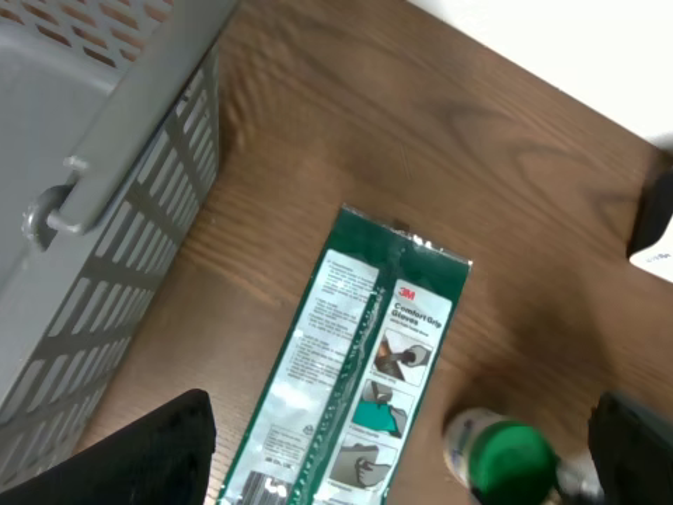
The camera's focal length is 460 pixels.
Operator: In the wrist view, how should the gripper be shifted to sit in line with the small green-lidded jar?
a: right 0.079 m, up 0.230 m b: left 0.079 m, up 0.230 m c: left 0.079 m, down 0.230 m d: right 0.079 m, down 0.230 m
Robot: d
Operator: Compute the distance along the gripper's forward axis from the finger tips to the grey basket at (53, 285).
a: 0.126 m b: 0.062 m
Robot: b
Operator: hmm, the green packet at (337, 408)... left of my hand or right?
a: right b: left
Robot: b
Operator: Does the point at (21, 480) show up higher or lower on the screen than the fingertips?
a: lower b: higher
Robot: a
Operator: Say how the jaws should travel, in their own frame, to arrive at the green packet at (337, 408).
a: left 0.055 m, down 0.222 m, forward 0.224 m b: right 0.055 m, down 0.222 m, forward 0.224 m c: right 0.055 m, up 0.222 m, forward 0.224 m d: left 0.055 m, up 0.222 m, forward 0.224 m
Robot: a
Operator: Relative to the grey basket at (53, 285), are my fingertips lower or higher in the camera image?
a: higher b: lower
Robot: b
